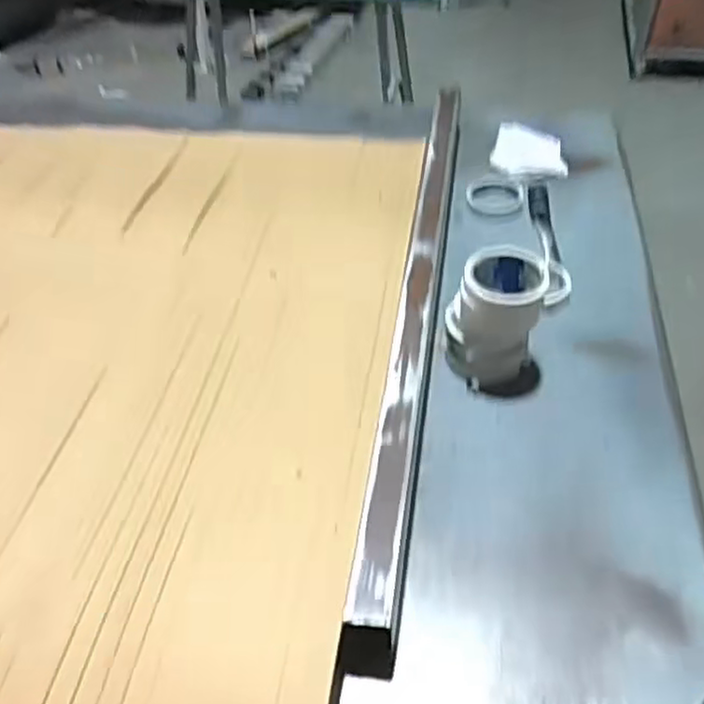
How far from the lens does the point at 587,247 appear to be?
0.980 meters

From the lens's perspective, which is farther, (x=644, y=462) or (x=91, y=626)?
(x=644, y=462)

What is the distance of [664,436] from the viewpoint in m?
0.746

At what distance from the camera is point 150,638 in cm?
57.4

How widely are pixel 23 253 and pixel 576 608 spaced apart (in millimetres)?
825

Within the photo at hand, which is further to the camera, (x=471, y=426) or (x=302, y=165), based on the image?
(x=302, y=165)

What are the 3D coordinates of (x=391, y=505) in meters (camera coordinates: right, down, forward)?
(0.036, 0.141, 0.635)

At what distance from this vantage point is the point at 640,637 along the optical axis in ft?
2.017

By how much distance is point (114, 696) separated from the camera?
546 millimetres

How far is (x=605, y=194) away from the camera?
1010 millimetres

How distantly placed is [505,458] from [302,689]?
33.0cm

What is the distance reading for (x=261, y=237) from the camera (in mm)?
932

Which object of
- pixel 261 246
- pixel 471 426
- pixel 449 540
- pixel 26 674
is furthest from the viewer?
pixel 261 246

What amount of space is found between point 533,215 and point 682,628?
2.032ft

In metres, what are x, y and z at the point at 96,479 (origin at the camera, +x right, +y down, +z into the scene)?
(-0.252, 0.126, 0.683)

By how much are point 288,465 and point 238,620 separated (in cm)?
16.1

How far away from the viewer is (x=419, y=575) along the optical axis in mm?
666

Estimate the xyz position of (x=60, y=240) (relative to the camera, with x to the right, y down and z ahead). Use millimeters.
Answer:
(-414, -158, 984)

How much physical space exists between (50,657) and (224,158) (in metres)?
0.752

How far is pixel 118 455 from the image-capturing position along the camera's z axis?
0.706 metres

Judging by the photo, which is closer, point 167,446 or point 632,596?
point 632,596

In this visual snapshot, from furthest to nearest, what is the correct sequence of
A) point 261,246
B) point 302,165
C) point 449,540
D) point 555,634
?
point 302,165 > point 261,246 > point 449,540 > point 555,634

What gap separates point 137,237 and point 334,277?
12.04 inches
